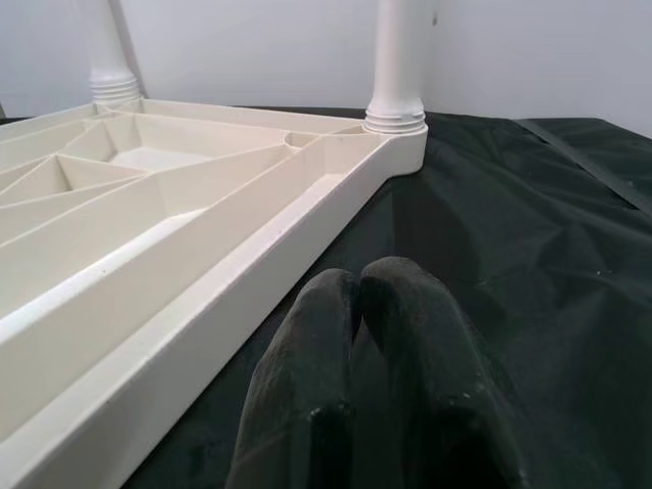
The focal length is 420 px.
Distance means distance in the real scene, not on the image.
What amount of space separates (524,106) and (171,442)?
0.446 m

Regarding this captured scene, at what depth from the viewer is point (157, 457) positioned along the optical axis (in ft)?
0.409

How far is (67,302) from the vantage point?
144mm

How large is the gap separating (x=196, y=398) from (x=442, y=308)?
104 millimetres

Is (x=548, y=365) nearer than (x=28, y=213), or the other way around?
(x=548, y=365)

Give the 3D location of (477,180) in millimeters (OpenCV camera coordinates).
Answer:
(109, -46, 299)

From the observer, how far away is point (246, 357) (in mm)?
161

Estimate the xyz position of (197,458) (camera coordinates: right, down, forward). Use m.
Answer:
(-0.038, 0.063, 0.123)

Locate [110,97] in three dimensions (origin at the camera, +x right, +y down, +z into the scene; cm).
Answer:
(-23.1, -15.7, 44.1)

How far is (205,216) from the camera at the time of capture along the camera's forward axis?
196 mm

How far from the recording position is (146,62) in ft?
1.513

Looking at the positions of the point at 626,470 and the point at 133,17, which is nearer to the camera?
the point at 626,470

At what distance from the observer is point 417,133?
0.292 m

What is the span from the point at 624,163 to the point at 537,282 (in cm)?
20.3

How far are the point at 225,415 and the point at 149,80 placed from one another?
1.466 ft

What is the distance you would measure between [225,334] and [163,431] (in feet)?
0.124

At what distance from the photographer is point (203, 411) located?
137mm

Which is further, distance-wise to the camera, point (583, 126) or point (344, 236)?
point (583, 126)

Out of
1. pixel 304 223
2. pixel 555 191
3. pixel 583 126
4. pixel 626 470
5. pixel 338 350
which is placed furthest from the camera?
pixel 583 126

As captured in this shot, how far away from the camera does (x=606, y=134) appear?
0.385 metres

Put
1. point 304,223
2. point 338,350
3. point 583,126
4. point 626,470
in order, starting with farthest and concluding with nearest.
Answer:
point 583,126, point 304,223, point 626,470, point 338,350

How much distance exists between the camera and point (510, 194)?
10.89 inches
